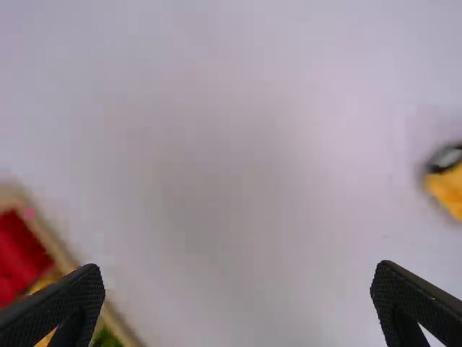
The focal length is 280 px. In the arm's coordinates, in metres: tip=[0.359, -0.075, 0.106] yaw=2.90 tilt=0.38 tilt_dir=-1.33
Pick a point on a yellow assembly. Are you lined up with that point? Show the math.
Yellow assembly: at (446, 181)
Going straight down, the gripper lands at: (269, 199)
Gap right in the image ≈ 0.117 m
Gap up in the image ≈ 0.019 m
Image right, in the arm's axes = (cos(yaw), sin(yaw)) = (cos(2.90), sin(2.90)) = (-0.971, 0.239)
Image up, in the arm's axes = (-sin(yaw), cos(yaw)) = (-0.239, -0.971)
Move = gap right × image right + gap up × image up = 0.117 × (-0.971, 0.239) + 0.019 × (-0.239, -0.971) = (-0.118, 0.010) m
Target = tip + move = (0.359, -0.075) + (-0.118, 0.010) = (0.241, -0.065) m
Length of the move = √((-0.118)² + 0.010²) = 0.118 m
Lined up (within 0.02 m)? 0.118 ≥ 0.02, so no
